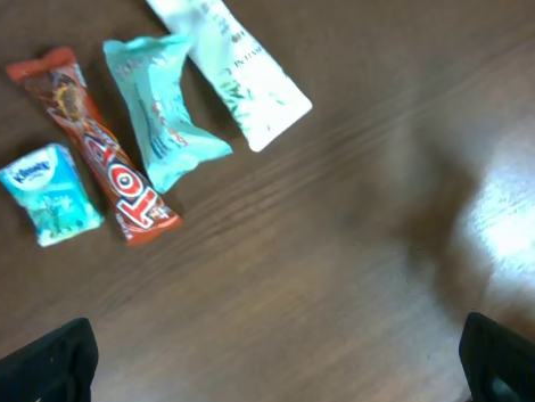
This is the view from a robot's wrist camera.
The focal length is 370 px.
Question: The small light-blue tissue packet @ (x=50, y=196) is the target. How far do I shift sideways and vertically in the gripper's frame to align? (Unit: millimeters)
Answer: Left: 187 mm / down: 52 mm

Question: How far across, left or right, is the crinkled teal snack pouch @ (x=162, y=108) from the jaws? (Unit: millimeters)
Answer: Left: 89 mm

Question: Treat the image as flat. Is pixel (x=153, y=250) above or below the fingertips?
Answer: Above

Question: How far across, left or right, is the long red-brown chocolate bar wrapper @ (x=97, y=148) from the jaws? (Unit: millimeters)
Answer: Left: 152 mm

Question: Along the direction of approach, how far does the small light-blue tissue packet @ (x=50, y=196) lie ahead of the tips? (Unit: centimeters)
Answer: 20.0 cm

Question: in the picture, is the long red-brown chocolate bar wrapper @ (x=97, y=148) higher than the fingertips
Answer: Yes

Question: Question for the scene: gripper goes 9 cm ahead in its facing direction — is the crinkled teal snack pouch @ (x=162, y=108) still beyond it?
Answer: Yes

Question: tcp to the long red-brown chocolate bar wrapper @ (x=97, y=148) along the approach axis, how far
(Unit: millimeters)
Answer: 222 mm

